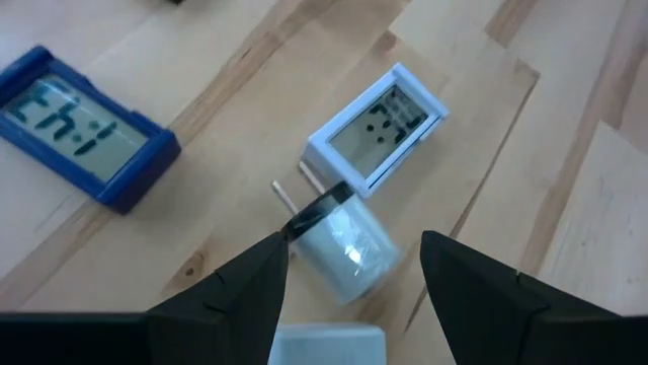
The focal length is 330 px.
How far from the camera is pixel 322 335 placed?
10.2 cm

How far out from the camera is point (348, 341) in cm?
10.2

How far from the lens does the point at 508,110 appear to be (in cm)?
18.1

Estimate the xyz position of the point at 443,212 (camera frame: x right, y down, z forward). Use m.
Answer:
(0.055, 0.013, 0.154)

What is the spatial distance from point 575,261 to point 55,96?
239 millimetres

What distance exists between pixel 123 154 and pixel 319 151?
0.073 metres

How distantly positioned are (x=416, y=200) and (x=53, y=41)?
0.174 metres

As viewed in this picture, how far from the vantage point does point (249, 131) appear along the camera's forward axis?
14.6 cm

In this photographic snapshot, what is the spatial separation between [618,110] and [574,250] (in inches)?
4.01

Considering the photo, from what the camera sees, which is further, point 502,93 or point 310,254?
point 502,93

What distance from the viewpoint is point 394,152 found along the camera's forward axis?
14.2cm

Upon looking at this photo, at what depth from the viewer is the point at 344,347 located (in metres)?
0.102

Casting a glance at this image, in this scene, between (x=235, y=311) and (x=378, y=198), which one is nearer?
(x=235, y=311)

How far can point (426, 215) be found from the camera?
152mm

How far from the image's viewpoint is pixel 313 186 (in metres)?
0.145

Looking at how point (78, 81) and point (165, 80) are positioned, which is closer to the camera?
point (78, 81)

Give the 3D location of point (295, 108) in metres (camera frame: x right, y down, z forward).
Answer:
(-0.015, -0.036, 0.154)
